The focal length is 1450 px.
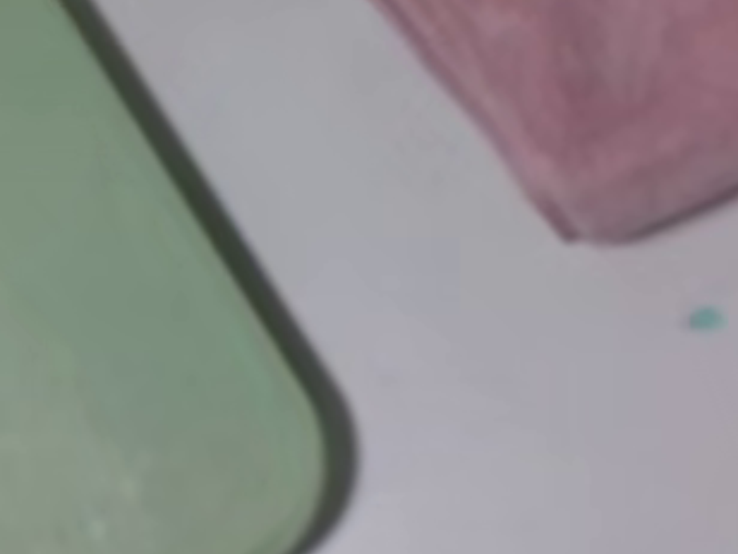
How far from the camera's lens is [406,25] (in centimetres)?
41.5

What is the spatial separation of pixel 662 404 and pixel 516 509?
49 mm

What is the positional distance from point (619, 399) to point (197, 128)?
14.7 centimetres

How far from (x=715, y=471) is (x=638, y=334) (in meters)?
0.04

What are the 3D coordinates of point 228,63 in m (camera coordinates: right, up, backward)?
(-0.043, 0.065, -0.440)

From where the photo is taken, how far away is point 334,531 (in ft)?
1.38

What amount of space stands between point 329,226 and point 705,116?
0.11 meters

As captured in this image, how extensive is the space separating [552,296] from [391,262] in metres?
0.05

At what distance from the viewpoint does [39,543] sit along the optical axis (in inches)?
17.24

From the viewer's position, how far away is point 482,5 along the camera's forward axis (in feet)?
1.33

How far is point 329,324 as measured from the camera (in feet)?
1.40

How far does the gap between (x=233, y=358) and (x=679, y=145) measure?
0.14 metres

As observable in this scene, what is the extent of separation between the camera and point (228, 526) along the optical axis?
423 millimetres

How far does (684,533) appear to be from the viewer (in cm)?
39.8

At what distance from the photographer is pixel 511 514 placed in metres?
0.41

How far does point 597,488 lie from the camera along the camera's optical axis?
0.40 m

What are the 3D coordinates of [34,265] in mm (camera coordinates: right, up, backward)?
(-104, 3, -446)

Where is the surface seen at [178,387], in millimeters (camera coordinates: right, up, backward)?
(-56, -33, -430)
